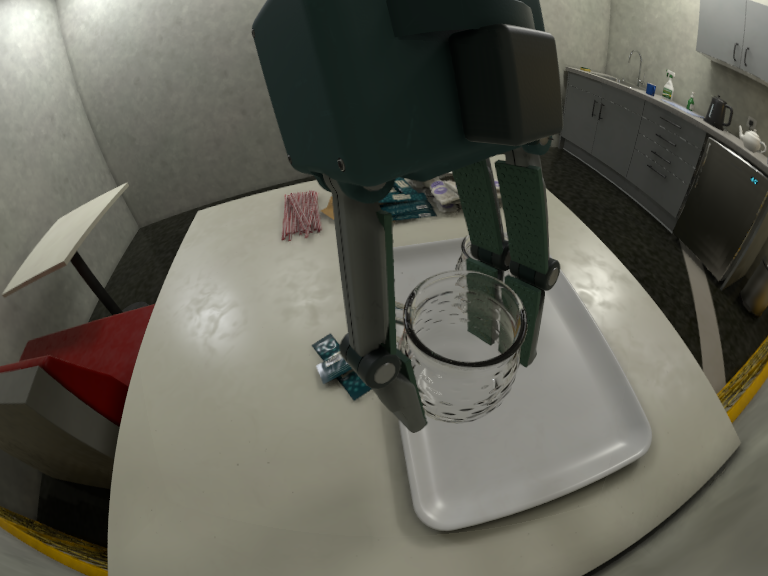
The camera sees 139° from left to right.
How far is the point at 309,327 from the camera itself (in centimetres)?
39.8

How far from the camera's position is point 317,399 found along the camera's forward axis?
32.6cm

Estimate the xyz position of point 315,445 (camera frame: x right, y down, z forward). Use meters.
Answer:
(-0.069, 0.160, 0.289)

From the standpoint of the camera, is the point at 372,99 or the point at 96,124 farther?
the point at 96,124

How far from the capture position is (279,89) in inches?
3.62

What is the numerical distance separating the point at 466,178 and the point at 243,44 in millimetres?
2561

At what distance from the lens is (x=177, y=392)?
0.337m

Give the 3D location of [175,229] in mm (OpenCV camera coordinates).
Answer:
(-1814, -509, 2310)

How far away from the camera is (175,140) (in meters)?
2.052

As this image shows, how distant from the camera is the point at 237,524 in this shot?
0.227 m

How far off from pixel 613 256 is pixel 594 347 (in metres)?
0.218

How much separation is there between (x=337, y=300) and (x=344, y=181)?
0.343 m

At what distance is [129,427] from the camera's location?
0.297 m

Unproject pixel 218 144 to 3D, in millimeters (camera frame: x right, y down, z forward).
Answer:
(-1379, -1195, 2202)

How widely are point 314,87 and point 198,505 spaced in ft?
1.222

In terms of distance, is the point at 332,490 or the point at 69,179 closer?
the point at 332,490

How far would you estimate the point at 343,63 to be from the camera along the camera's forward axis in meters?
0.062

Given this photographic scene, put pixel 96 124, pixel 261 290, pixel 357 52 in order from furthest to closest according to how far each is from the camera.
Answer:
pixel 96 124 > pixel 261 290 > pixel 357 52

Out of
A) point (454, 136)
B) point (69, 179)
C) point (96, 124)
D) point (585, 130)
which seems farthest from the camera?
point (585, 130)

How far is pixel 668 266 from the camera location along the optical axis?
148.6 cm

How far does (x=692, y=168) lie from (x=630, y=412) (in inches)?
92.23

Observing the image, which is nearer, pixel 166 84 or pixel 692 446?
pixel 692 446

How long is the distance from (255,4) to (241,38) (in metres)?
0.288
